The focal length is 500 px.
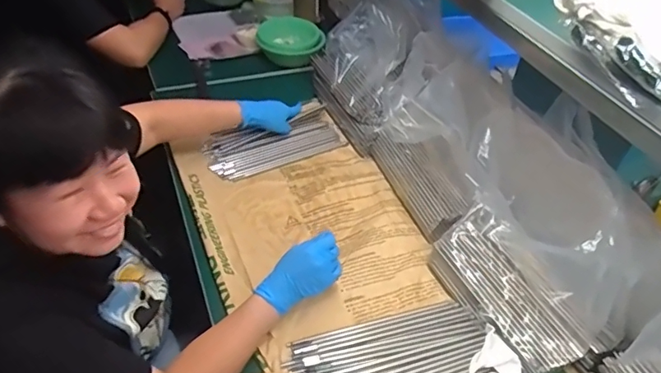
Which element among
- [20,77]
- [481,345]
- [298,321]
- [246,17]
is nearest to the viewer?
[20,77]

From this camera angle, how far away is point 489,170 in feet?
2.654

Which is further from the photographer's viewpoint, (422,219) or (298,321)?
(422,219)

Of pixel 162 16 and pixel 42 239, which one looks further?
pixel 162 16

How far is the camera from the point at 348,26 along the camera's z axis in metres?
1.252

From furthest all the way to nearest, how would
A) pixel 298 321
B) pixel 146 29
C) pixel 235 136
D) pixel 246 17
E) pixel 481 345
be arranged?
pixel 246 17, pixel 146 29, pixel 235 136, pixel 298 321, pixel 481 345

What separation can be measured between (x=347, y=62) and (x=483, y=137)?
51.3 centimetres

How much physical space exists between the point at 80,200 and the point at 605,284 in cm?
65.7

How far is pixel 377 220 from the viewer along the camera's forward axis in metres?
0.964

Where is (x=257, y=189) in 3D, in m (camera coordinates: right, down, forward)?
(-0.147, 0.009, 1.037)

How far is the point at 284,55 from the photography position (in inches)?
54.46

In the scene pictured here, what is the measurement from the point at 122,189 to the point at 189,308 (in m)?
0.471

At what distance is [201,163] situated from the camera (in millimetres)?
1093

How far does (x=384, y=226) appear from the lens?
3.121 feet

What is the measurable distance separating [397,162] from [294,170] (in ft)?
0.734

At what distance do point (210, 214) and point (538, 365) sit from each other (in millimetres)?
638

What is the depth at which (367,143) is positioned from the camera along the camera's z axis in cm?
112.2

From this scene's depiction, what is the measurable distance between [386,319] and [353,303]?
0.065m

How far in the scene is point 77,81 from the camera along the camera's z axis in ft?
1.905

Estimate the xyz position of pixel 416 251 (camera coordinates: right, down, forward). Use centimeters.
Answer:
(16.2, 12.2, 91.5)

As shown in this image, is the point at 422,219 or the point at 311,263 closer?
the point at 311,263

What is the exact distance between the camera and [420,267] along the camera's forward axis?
0.891m

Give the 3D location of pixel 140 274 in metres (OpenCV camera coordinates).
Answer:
(-0.326, 0.154, 0.877)
